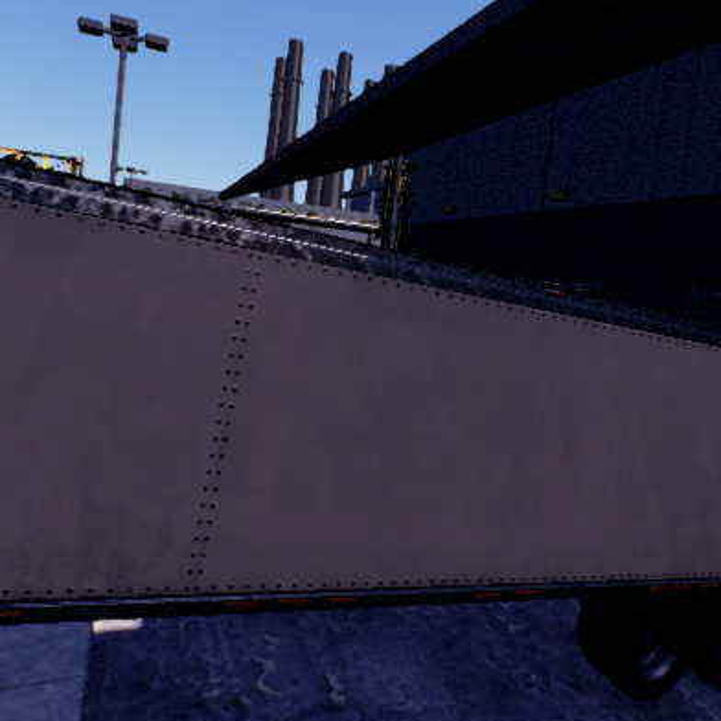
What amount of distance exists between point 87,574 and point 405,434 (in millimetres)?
2406

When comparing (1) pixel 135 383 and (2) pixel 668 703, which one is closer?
(1) pixel 135 383

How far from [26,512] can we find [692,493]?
6030 millimetres

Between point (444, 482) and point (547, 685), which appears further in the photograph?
point (547, 685)

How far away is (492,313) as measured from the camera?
492 centimetres

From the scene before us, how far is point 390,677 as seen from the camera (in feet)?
20.6

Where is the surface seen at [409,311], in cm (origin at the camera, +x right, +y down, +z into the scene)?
(40, -40, 465)

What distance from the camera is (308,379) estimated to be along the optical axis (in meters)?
4.46

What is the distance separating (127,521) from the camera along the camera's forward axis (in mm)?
4200

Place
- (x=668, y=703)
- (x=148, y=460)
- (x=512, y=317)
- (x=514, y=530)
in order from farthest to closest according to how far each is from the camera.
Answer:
1. (x=668, y=703)
2. (x=514, y=530)
3. (x=512, y=317)
4. (x=148, y=460)

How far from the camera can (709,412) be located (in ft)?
19.8

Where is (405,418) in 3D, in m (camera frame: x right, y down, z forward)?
(0.38, 0.45, 4.80)

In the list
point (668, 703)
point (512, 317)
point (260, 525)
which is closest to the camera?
point (260, 525)

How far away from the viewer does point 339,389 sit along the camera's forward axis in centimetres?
456

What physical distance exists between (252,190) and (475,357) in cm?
1393

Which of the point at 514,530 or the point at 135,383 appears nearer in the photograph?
the point at 135,383

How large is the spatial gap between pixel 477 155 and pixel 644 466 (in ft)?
39.5

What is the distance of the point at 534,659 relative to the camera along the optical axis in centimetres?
693

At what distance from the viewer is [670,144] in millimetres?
9755

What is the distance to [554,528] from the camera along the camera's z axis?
5547 millimetres

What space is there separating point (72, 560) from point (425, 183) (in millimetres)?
16704

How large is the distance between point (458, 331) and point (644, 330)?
2.06 metres

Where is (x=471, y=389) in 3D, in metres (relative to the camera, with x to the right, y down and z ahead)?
(0.96, 0.23, 4.98)
